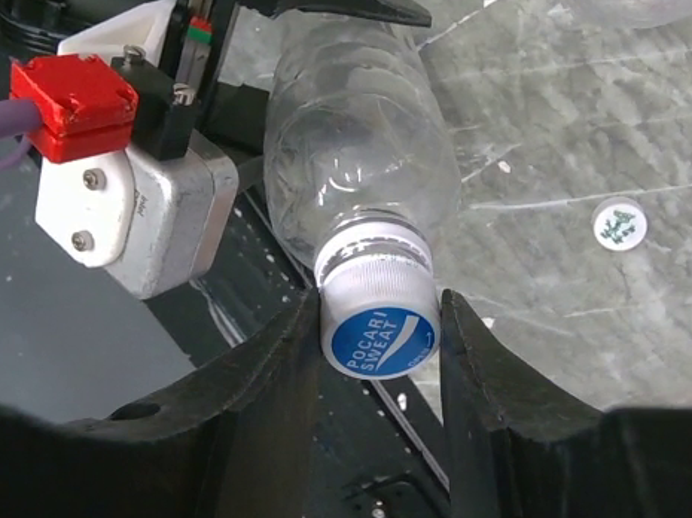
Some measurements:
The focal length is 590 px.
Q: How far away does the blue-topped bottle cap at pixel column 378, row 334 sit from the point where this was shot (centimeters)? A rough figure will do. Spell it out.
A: thirteen centimetres
